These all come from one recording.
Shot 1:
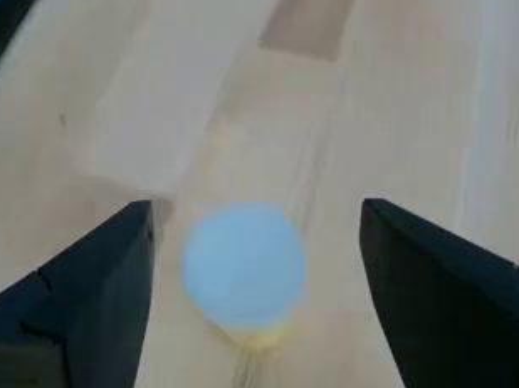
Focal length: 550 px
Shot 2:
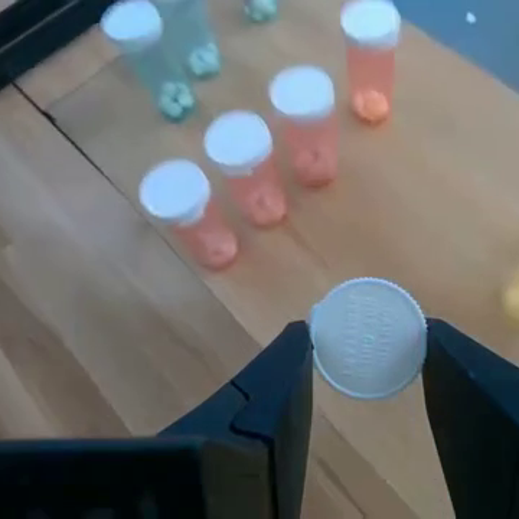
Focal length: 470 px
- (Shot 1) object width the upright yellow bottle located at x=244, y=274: 2.6 centimetres.
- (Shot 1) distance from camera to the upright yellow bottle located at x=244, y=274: 11.3 centimetres.
